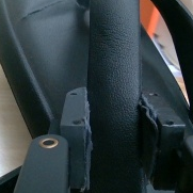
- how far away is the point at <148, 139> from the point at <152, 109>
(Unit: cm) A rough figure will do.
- About 1 cm
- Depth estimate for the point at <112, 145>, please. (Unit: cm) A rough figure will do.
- About 9 cm
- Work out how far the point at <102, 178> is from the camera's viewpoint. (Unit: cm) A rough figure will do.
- About 9 cm
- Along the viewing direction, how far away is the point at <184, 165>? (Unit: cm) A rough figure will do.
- About 7 cm
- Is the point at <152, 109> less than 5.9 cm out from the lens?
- No
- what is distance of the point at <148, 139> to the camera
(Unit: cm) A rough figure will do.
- About 8 cm
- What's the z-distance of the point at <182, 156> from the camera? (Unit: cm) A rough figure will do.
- About 7 cm
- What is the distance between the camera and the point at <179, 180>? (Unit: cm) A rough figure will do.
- About 8 cm
